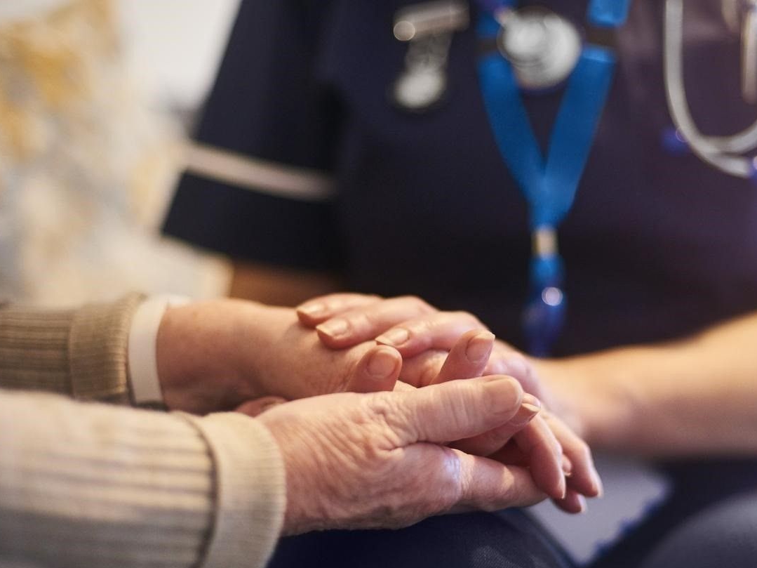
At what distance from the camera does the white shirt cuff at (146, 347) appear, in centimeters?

67.2 cm.

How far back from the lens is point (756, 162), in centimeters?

80.0 cm.

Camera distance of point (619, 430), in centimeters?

77.6 cm.

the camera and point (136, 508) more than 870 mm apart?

No.

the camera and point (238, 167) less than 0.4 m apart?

No.

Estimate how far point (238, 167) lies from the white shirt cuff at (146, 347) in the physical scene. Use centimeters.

25.4 cm.

